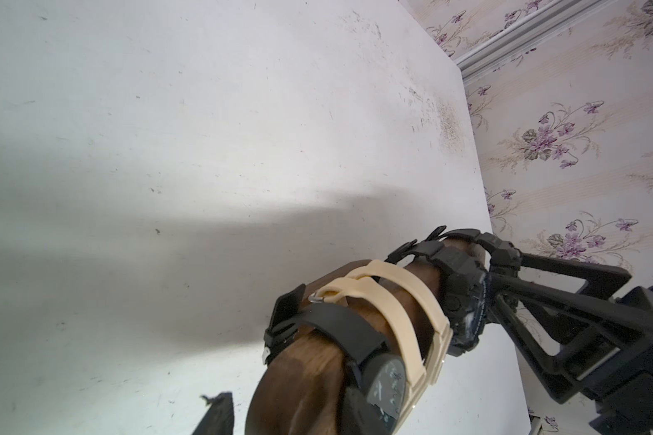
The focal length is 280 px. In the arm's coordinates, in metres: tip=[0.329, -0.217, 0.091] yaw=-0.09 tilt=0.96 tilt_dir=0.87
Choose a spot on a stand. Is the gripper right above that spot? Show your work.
Stand: pixel (294, 433)
Spot straight below the gripper: (291, 405)
Error right in the picture ≈ -0.001 m
Error up in the picture ≈ -0.007 m
Picture right, in the arm's axes = (cos(yaw), sin(yaw)) = (cos(-0.09), sin(-0.09)) = (0.996, -0.090)
Picture up, in the arm's axes = (-sin(yaw), cos(yaw)) = (0.090, 0.996)
Move = error right × picture right + error up × picture up = -0.001 × (0.996, -0.090) + (-0.007) × (0.090, 0.996) = (-0.002, -0.007) m
Goal = tip + move = (0.329, -0.217) + (-0.002, -0.007) = (0.327, -0.224) m
Length of the move = √((-0.002)² + (-0.007)²) = 0.007 m
Lined up (within 0.02 m)? 0.007 < 0.02, so yes
